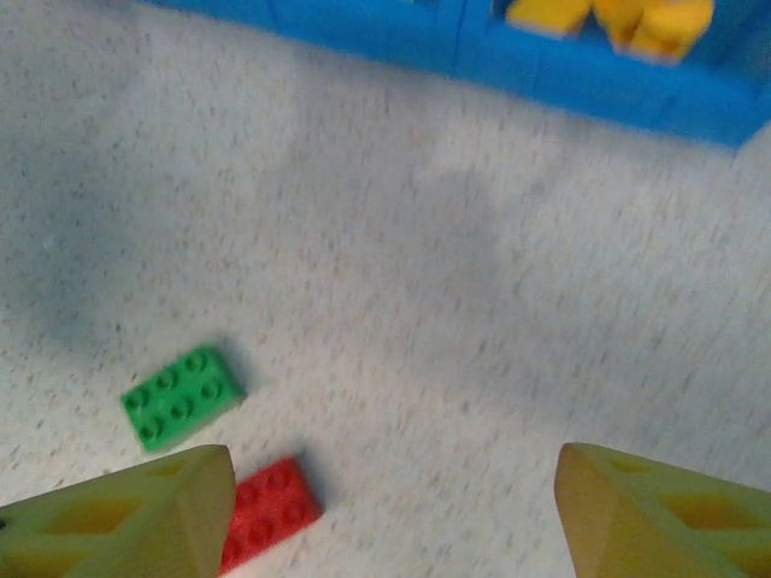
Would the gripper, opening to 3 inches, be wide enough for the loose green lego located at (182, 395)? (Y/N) Y.
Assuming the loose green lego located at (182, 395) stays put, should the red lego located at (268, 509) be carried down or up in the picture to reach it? Up.
